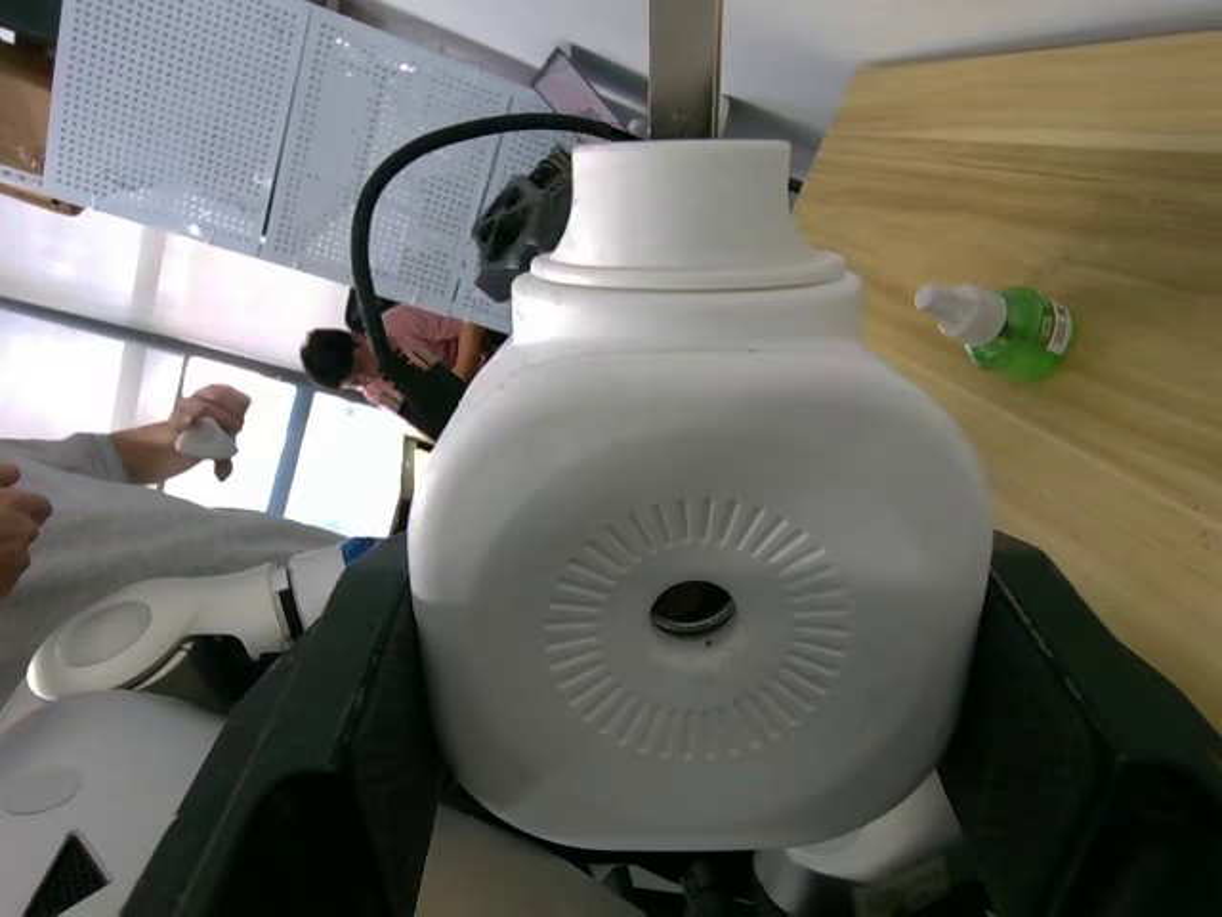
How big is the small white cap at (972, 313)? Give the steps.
Actual size ≈ 4.5 cm
Edges: (921, 288), (1002, 328)
Size in pixels = √((1002 - 921)² + (328 - 288)²) = 90 px
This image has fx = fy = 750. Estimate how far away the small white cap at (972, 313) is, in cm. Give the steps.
Distance = focal length · actual size / size in pixels = 750 · 4.5 / 90 = 37.5 cm
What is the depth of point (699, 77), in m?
0.08
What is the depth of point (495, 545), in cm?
6.7
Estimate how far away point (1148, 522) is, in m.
0.31
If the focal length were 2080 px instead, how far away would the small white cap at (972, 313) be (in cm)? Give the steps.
Distance = focal length · actual size / size in pixels = 2080 · 4.5 / 90 = 104.0 cm
